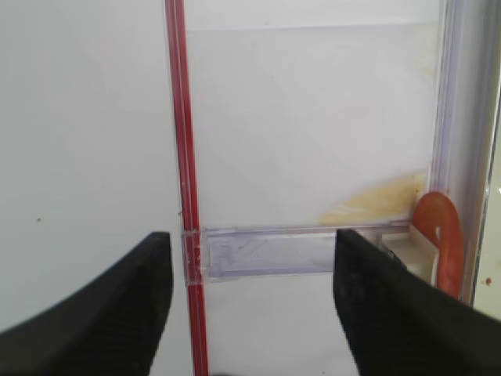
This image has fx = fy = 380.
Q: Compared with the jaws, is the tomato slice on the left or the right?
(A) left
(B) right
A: (B) right
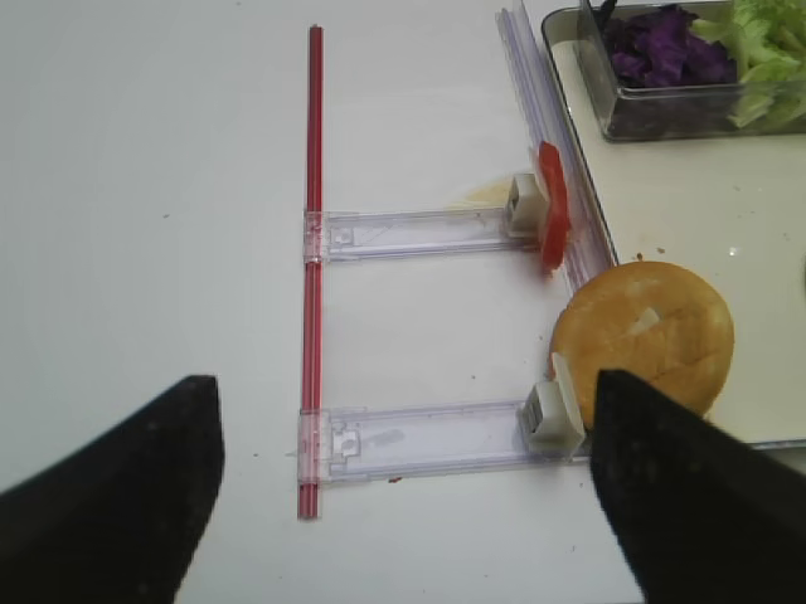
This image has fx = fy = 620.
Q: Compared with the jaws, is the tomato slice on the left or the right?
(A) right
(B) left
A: (A) right
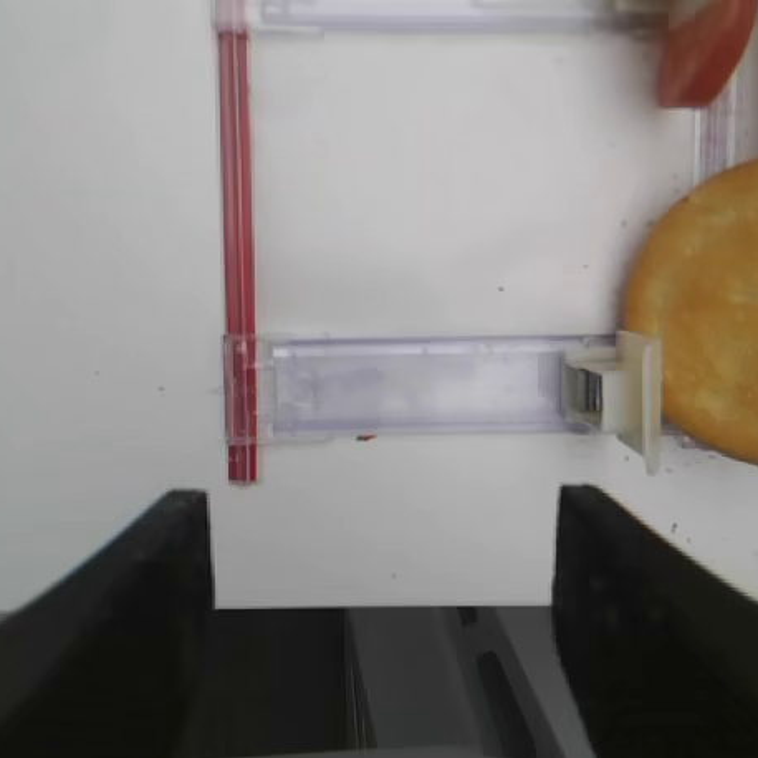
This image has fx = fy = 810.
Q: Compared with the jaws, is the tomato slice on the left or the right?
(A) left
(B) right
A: (B) right
